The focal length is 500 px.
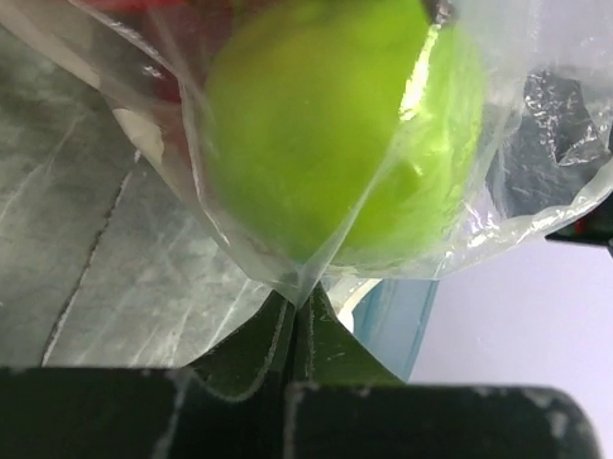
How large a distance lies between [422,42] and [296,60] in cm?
2.7

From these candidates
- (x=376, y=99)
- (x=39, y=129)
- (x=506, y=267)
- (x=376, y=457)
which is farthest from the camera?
(x=506, y=267)

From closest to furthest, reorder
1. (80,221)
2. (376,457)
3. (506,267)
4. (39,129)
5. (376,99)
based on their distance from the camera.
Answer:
(376,457) < (376,99) < (39,129) < (80,221) < (506,267)

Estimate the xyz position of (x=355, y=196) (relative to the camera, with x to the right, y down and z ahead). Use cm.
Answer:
(1.1, -0.7, 10.9)

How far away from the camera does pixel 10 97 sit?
0.146m

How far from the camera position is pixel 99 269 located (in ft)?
0.638

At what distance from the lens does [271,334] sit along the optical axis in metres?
0.097

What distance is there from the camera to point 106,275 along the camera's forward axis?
199mm

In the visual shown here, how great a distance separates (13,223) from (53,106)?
0.128 feet

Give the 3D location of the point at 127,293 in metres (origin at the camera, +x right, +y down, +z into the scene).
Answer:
(-0.076, 0.027, 0.212)

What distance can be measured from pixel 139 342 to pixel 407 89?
0.583 ft

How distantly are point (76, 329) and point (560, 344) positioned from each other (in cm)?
70.2

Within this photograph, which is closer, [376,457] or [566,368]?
[376,457]

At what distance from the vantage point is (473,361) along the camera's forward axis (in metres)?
0.738

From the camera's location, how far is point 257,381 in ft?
0.238

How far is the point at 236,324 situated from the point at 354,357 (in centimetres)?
23.3

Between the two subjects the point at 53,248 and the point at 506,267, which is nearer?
the point at 53,248

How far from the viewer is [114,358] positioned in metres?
0.215

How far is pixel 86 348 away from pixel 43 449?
18.5 cm

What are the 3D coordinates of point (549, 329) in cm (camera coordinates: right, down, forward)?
(35.9, 14.8, 71.6)

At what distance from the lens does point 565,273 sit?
72.9 cm

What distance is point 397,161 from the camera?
0.352 ft

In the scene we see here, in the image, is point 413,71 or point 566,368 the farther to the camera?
point 566,368
